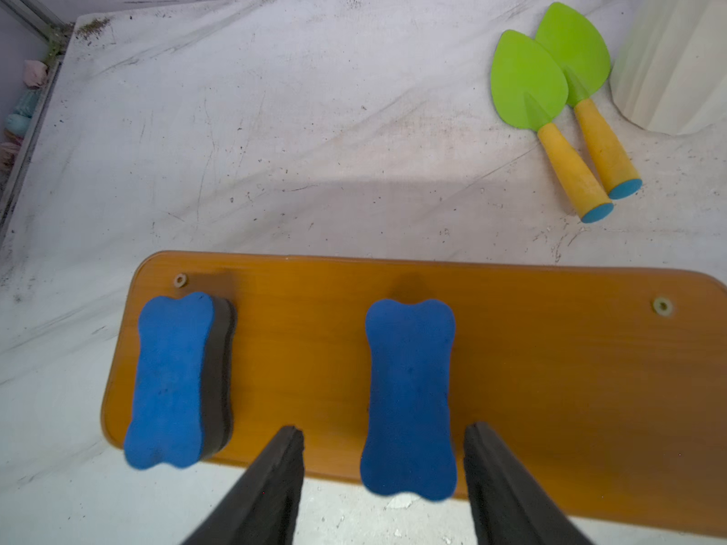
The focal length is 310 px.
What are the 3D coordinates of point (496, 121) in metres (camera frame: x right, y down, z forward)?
(0.143, -0.151, 0.316)

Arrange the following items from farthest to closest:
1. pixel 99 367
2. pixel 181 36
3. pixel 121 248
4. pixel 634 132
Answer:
pixel 181 36 > pixel 121 248 > pixel 99 367 > pixel 634 132

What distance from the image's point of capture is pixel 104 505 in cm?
30.5

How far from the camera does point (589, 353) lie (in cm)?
12.9

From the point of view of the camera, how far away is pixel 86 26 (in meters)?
0.47

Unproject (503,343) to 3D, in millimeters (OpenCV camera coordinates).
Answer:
(64, 30, 136)

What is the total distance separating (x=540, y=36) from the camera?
0.31 meters

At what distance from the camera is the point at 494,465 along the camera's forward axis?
74 mm

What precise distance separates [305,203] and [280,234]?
1.62 inches

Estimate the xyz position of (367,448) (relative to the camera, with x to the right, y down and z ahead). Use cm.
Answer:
(0.2, 6.3, 11.9)

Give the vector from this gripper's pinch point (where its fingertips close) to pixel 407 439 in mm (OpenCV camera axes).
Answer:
(11, 11, 21)

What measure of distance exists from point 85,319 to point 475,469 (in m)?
0.43

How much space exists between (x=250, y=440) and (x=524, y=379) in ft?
0.43

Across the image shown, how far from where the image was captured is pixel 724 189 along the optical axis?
0.857ft

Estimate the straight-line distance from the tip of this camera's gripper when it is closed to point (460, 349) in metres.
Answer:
0.06

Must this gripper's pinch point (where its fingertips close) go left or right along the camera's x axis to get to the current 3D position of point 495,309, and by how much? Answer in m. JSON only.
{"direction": "right", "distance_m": 0.055}

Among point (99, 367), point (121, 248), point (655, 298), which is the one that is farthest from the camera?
point (121, 248)

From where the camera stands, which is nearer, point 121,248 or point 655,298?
point 655,298

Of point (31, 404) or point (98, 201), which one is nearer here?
point (31, 404)

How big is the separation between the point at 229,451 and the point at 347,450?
0.06 metres

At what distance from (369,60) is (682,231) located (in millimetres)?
363

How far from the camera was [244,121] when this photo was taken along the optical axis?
0.38 meters

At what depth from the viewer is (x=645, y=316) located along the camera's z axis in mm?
127

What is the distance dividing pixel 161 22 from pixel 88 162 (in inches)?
8.28

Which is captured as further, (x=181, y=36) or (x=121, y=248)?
(x=181, y=36)

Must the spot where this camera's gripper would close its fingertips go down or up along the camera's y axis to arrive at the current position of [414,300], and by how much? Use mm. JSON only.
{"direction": "up", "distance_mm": 36}

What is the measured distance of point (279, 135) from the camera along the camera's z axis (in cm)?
36.3
